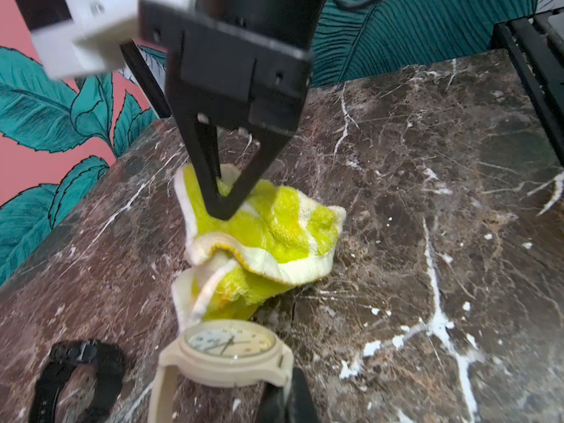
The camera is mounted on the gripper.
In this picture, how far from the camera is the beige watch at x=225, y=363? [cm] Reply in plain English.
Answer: That's 8.1 centimetres.
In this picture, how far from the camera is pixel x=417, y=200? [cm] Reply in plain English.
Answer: That's 29.7 centimetres.
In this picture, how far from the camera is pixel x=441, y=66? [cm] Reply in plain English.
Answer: That's 45.3 centimetres.
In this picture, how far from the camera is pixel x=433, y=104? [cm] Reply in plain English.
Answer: That's 39.5 centimetres.
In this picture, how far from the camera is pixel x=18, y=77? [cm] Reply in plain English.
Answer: That's 51.9 centimetres.
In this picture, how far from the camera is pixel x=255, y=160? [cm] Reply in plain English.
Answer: That's 14.5 centimetres.
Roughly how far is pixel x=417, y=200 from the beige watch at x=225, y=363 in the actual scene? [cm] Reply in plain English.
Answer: About 27.1 centimetres.
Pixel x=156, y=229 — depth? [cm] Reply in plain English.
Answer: I'd say 41.6 centimetres.
